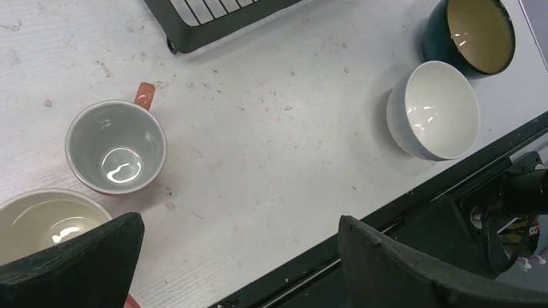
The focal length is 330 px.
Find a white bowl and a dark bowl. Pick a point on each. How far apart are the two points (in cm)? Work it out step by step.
White bowl: pixel (434, 110), depth ≈ 42.5 cm
Dark bowl: pixel (470, 39), depth ≈ 46.0 cm
Gap in the image plane ≈ 13.0 cm
Depth gap = 46.0 - 42.5 = 3.5 cm
Straight-line distance = sqrt(gap in the image plane^2 + depth gap^2) = sqrt(13.0^2 + 3.5^2) = 13.5 cm
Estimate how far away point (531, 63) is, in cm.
55.5
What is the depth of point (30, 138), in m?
0.294
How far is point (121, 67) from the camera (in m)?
0.328
